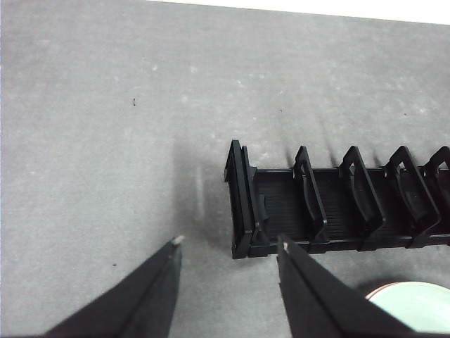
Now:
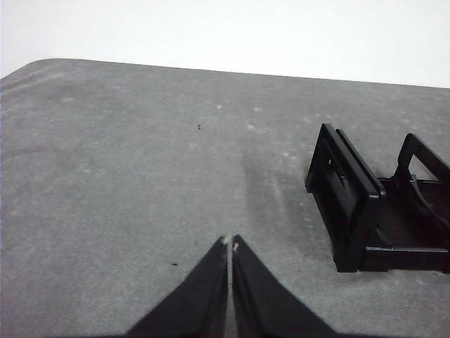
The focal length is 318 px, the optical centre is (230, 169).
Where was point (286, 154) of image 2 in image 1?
[213, 136]
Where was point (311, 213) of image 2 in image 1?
[223, 205]
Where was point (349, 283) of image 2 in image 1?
[238, 268]
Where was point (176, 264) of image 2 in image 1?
[115, 264]
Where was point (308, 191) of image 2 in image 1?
[225, 181]
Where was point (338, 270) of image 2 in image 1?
[233, 258]
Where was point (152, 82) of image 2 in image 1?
[84, 29]
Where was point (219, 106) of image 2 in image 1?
[155, 67]
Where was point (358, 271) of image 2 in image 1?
[246, 257]
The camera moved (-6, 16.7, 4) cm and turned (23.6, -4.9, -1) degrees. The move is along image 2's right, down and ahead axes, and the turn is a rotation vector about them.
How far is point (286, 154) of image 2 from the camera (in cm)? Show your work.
In image 1: (213, 136)
Lens distortion: small
With the camera's turn undone = (213, 136) rotated by (-23.6, 4.9, 1) degrees = (240, 270)
Shift in y = 270 - 154 = 116 px
Pixels from centre = 270 - 169 = 101 px
Depth = (focal length × move down - pixels from centre × move ahead) / shift = (318 × 16.7 - 101 × 4) / 116 = (5310.6 - 404) / 116 = 4906.6 / 116 = 42.3 cm
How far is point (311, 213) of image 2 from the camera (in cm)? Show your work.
In image 1: (223, 205)
Lens distortion: small
With the camera's turn undone = (223, 205) rotated by (-23.6, 4.9, 1) degrees = (250, 353)
Shift in y = 353 - 213 = 140 px
Pixels from centre = 353 - 169 = 184 px
Depth = (focal length × move down - pixels from centre × move ahead) / shift = (318 × 16.7 - 184 × 4) / 140 = (5310.6 - 736) / 140 = 4574.6 / 140 = 32.7 cm
